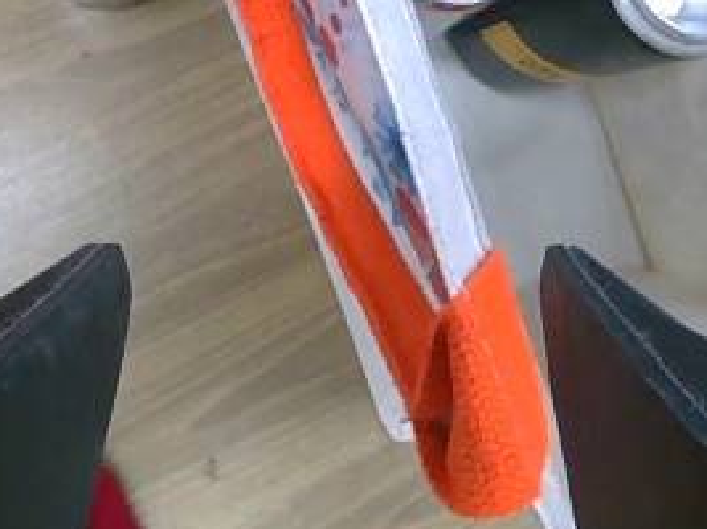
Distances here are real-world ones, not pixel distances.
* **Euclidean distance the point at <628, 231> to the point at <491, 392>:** 11.0 inches
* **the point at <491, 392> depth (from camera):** 6.9 inches
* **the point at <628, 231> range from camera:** 17.2 inches
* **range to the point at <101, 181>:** 15.8 inches
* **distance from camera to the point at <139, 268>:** 16.0 inches
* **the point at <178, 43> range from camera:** 15.9 inches
